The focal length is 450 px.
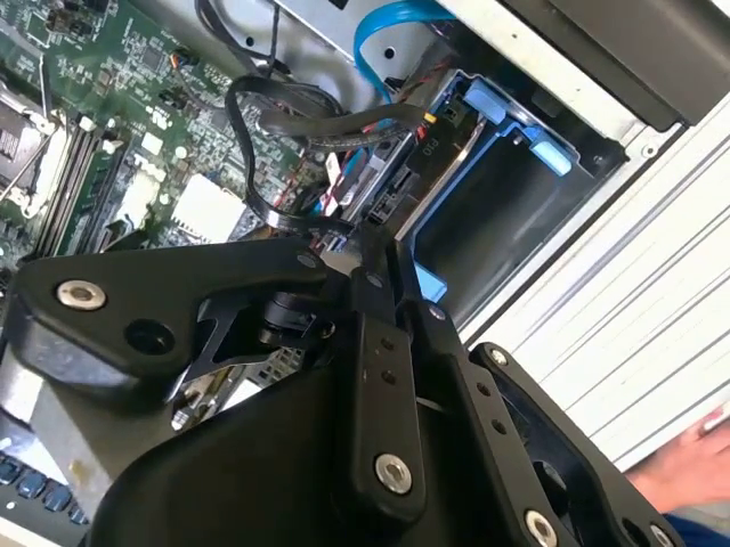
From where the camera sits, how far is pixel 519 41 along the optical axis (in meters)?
0.15

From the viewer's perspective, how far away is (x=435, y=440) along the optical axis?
0.09m

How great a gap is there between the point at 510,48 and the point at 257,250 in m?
0.11

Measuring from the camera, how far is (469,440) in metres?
0.08

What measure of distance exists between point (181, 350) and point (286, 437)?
0.86 inches

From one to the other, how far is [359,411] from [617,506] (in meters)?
0.05

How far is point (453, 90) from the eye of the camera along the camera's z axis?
6.72 inches

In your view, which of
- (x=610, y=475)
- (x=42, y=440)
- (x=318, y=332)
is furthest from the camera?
(x=318, y=332)

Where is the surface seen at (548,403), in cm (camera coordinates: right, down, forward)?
(4.4, 3.2, 10.8)

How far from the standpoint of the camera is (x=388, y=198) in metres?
0.19

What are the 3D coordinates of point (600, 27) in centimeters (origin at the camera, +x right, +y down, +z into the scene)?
(7.5, -7.7, 14.1)

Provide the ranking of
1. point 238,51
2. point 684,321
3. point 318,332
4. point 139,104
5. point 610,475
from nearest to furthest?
point 610,475 < point 318,332 < point 238,51 < point 139,104 < point 684,321

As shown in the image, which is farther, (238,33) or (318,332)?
(238,33)

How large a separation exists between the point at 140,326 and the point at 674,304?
390mm

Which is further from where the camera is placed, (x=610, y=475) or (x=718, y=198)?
(x=718, y=198)

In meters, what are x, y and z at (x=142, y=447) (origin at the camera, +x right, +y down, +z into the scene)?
(-0.033, 0.026, 0.066)

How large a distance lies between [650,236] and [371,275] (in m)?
0.29

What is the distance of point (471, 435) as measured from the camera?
3.18 inches

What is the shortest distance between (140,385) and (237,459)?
0.060ft

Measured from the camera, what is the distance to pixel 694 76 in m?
0.14

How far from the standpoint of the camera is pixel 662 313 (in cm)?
35.1

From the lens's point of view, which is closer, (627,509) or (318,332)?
(627,509)

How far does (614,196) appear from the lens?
0.17 meters
